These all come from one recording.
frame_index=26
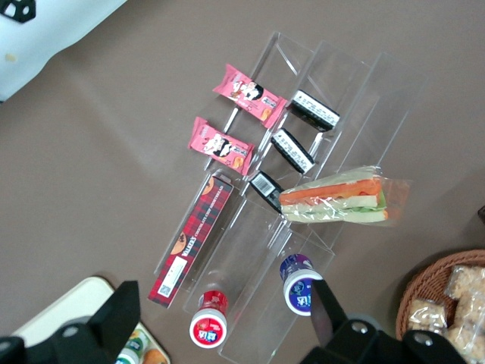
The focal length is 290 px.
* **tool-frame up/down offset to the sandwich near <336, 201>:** 3 mm up.
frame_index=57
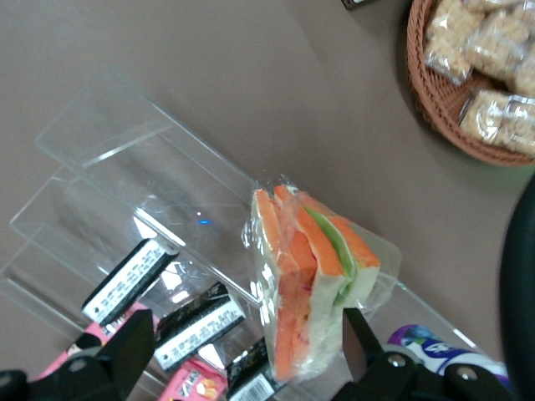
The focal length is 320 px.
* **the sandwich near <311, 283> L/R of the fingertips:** Right.
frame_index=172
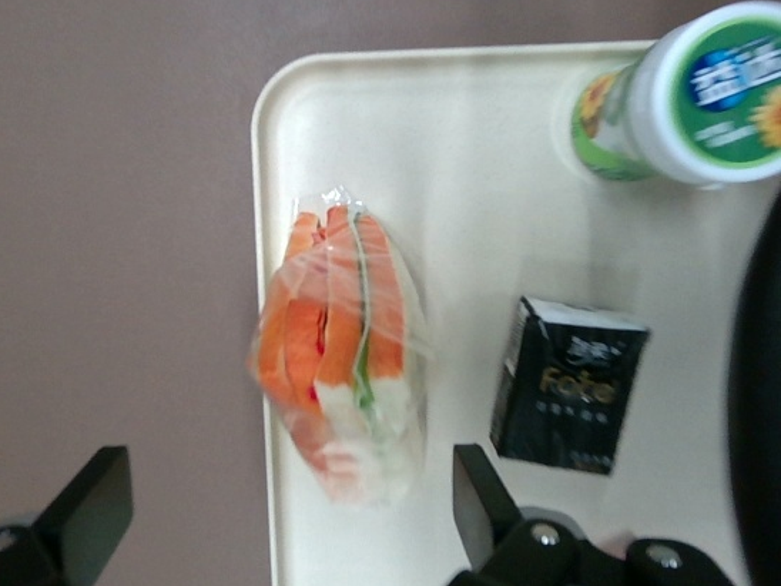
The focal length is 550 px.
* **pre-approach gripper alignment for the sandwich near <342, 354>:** 13 mm to the right and 21 mm up.
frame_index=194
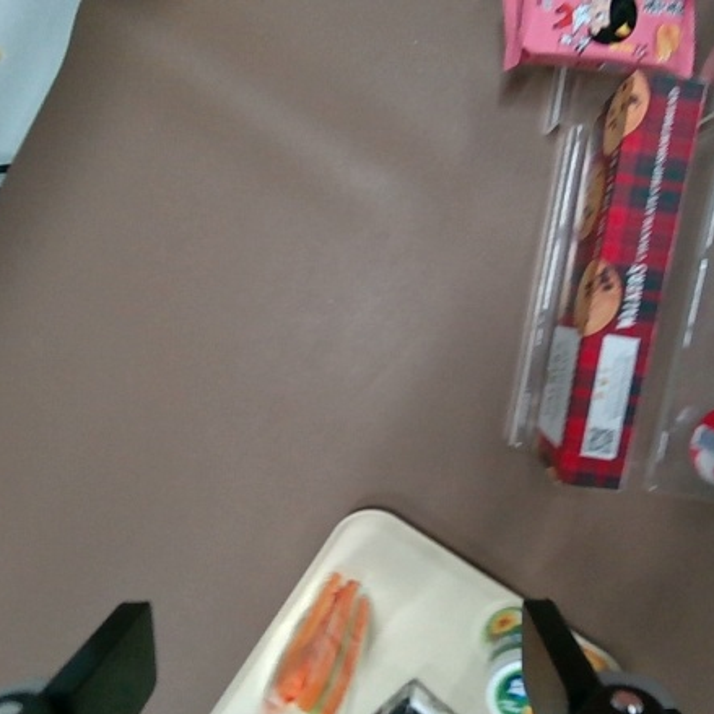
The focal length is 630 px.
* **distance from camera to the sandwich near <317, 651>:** 449 mm.
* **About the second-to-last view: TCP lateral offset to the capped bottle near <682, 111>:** 119 mm to the right.
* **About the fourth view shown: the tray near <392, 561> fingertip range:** 367 mm.
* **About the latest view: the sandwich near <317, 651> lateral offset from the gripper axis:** 38 mm to the left.
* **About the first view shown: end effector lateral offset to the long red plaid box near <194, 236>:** 77 mm to the left.
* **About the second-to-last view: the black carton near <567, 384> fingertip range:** 143 mm.
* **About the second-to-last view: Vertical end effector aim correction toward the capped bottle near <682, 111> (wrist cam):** Up.
